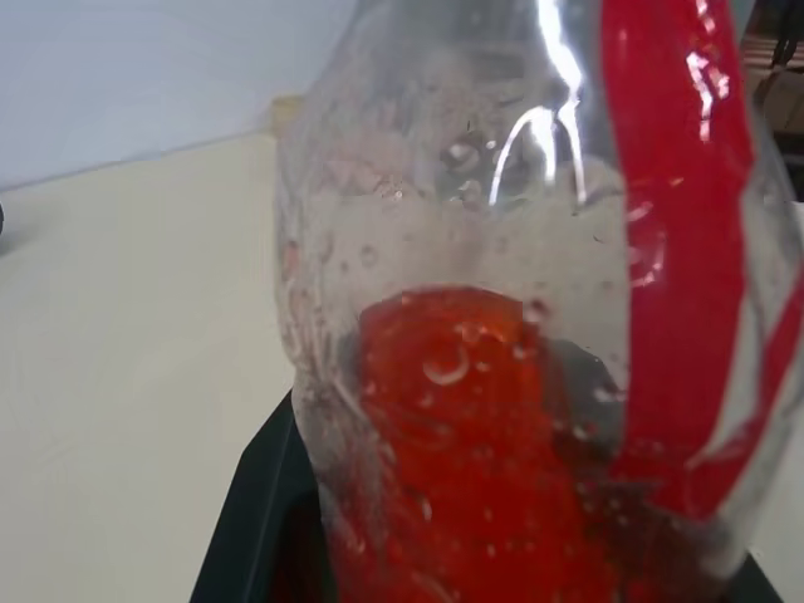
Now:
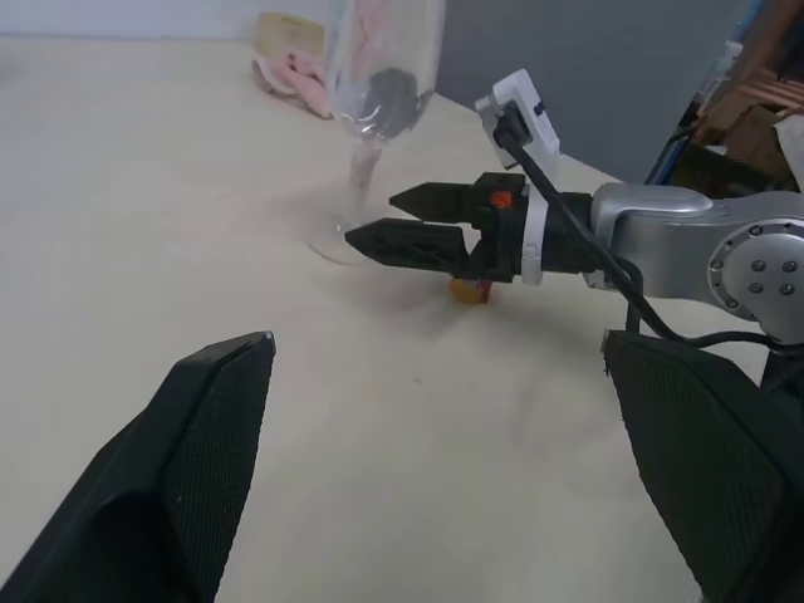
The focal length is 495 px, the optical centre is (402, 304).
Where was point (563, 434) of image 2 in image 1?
out of view
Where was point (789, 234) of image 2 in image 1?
out of view
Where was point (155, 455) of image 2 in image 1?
on the gripper
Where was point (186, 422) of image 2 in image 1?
on the gripper
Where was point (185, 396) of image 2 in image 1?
on the gripper
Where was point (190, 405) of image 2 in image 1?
on the gripper
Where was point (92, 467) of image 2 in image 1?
on the gripper
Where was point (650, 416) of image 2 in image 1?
on the gripper
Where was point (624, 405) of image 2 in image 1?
on the gripper
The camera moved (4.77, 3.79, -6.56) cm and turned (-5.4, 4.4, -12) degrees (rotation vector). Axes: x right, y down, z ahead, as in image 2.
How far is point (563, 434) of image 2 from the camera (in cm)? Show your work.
In image 1: out of view, so can't triangulate
Estimated depth ≈ 29.1 cm
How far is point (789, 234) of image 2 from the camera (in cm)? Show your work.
In image 1: out of view, so can't triangulate
Estimated depth ≈ 23.3 cm
